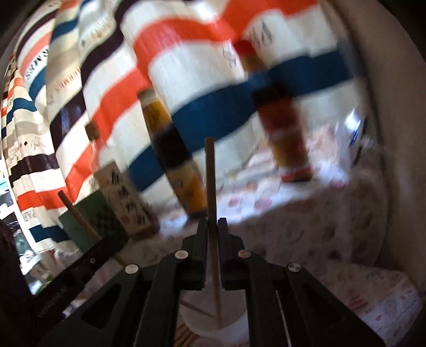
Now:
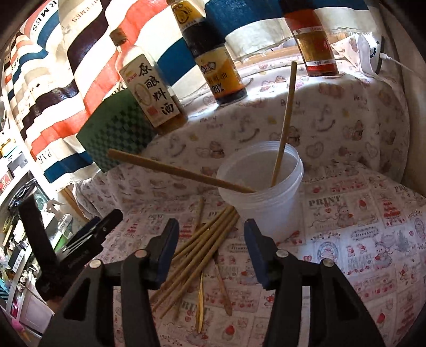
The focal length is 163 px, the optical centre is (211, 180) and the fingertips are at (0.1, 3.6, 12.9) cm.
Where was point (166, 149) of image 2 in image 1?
[140, 256]
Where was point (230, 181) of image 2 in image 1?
[193, 304]
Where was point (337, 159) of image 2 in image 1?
[306, 260]
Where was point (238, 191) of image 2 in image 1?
[200, 311]
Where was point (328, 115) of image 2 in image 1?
[296, 230]
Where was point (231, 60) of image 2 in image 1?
[198, 178]
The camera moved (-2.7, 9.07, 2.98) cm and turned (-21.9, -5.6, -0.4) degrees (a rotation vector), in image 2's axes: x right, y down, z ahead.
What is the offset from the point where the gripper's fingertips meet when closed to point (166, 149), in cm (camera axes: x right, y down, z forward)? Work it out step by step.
In image 1: (140, 256)
Lens distortion: too large to triangulate
Estimated depth ≈ 29.9 cm
Right of the camera ≈ -8.8 cm
Down from the camera ≈ -5.9 cm
Offset = (right, down, depth) − fingertips = (-8.8, -5.9, 29.9) − (0.1, 3.6, 12.9) = (-8.9, -9.5, 17.0) cm
Between the fingers? no
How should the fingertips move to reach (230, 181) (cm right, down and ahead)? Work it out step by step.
In image 1: (193, 304)
Lens distortion: too large to triangulate
Estimated depth ≈ 20.3 cm
Right of the camera = (x − centre x) × depth ÷ focal length = (230 − 211) × 20.3 ÷ 163 = 2.4 cm
Down from the camera = (y − centre y) × depth ÷ focal length = (181 − 180) × 20.3 ÷ 163 = 0.1 cm
Offset = (right, down, depth) − fingertips = (2.4, 0.1, 20.3) − (0.1, 3.6, 12.9) = (2.3, -3.5, 7.4) cm
Between the fingers? no
